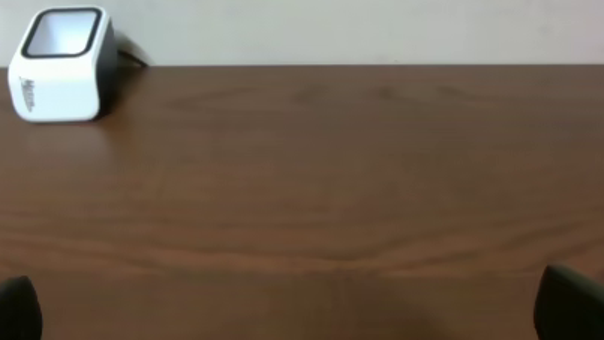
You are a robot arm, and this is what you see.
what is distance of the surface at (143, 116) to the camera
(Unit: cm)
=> 49.1 cm, roughly.
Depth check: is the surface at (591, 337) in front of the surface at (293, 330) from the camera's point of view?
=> Yes.
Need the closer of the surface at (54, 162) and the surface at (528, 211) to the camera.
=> The surface at (528, 211) is closer.
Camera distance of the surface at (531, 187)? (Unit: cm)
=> 38.9 cm.
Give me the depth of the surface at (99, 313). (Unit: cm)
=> Estimated at 28.9 cm.
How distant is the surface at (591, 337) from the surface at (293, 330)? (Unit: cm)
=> The distance is about 21.3 cm.
